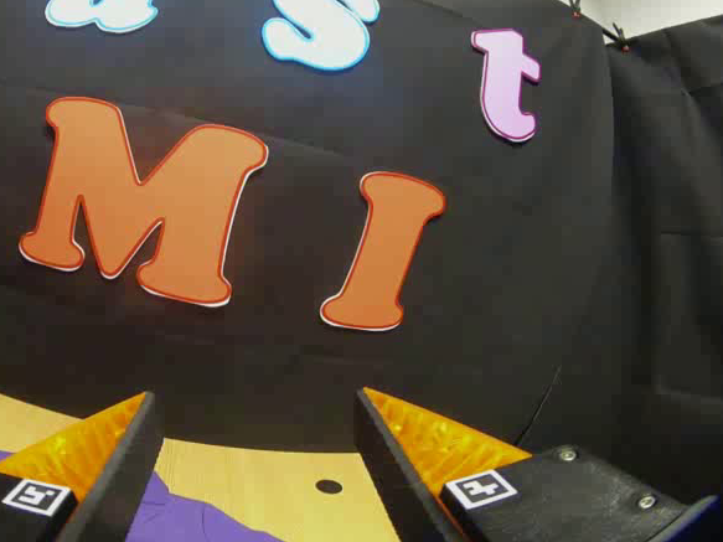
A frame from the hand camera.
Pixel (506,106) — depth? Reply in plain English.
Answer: Seen from the camera, pixel (506,106) lies at a depth of 66.7cm.
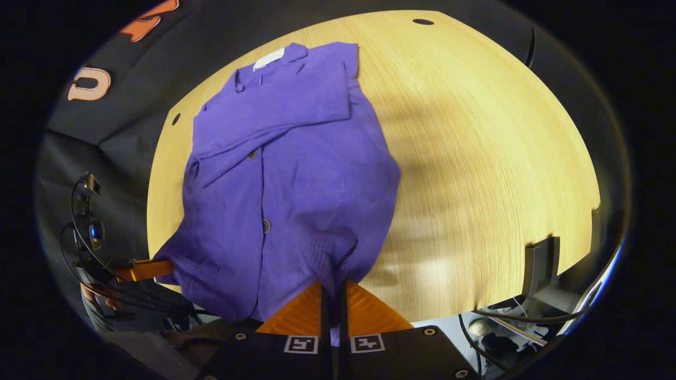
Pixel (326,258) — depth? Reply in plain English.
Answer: Seen from the camera, pixel (326,258) lies at a depth of 16.8cm.
